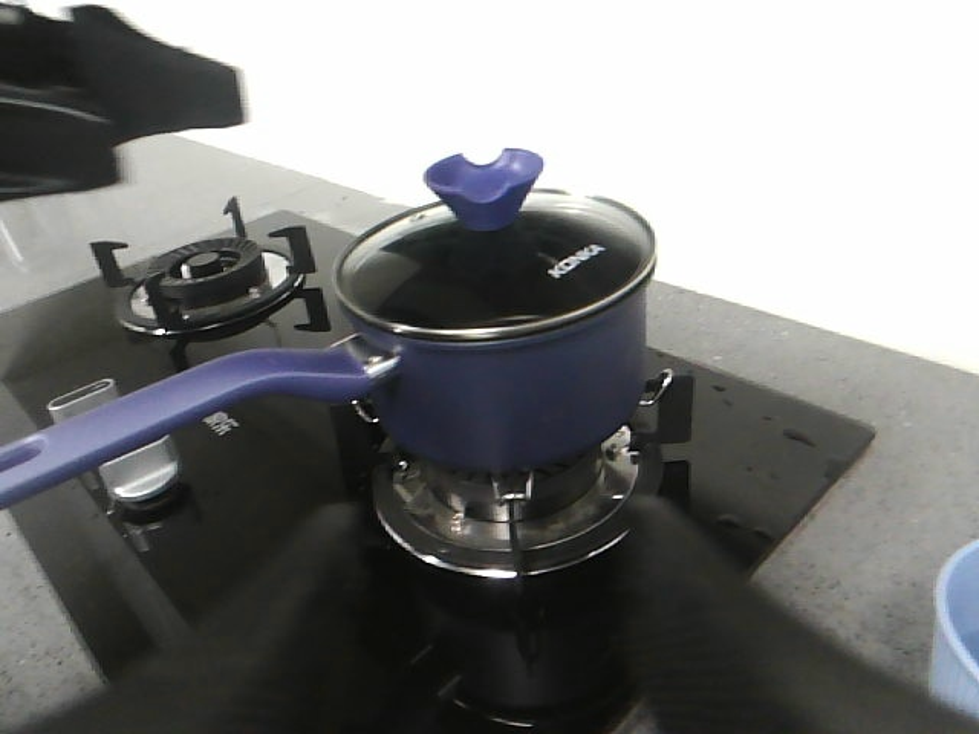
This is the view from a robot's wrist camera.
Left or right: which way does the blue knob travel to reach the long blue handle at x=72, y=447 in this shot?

Left

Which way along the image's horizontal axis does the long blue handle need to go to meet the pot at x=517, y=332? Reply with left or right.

Right

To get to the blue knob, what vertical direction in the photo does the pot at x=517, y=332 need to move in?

Up

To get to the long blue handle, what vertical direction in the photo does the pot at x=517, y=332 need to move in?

Down

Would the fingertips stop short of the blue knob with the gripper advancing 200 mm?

Yes

